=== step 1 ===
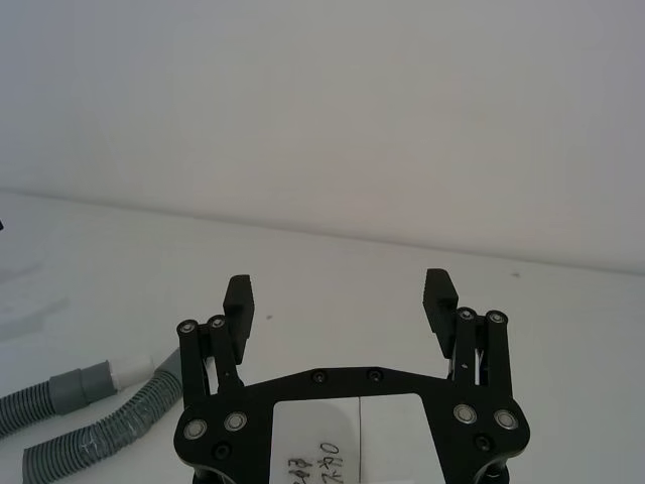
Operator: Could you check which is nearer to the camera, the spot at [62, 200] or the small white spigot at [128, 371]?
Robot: small white spigot at [128, 371]
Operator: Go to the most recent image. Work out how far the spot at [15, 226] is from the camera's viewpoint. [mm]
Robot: 463
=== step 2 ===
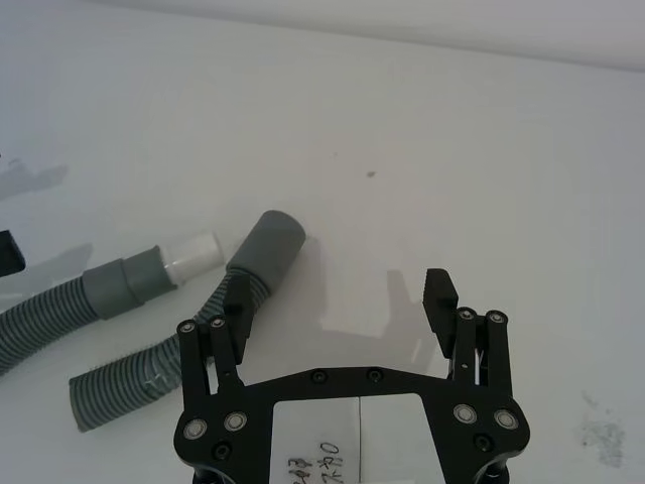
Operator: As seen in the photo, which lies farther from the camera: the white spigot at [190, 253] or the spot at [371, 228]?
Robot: spot at [371, 228]
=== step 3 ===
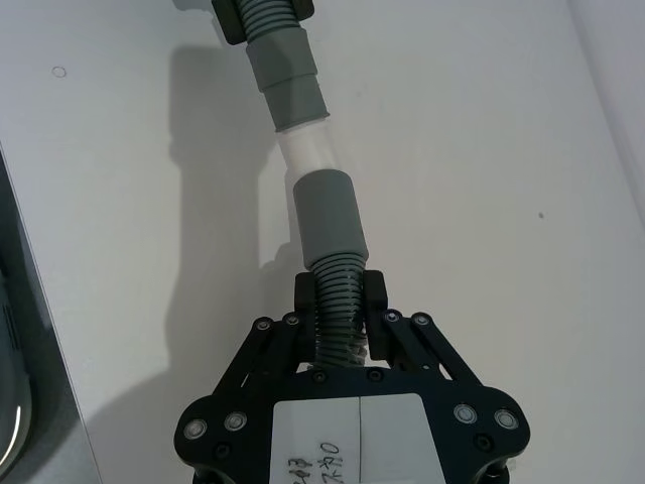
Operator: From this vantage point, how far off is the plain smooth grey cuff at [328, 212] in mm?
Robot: 167
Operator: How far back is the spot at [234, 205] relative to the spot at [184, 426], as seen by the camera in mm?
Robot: 122
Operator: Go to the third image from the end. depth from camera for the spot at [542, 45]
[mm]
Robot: 351
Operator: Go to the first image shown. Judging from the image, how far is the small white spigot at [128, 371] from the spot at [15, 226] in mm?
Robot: 309
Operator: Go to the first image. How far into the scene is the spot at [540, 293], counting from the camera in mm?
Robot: 433
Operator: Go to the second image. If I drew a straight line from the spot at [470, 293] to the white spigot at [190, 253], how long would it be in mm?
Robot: 146
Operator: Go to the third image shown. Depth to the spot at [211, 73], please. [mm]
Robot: 224
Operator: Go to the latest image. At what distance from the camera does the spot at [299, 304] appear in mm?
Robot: 154
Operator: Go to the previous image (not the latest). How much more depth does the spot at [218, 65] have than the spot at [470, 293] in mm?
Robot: 89
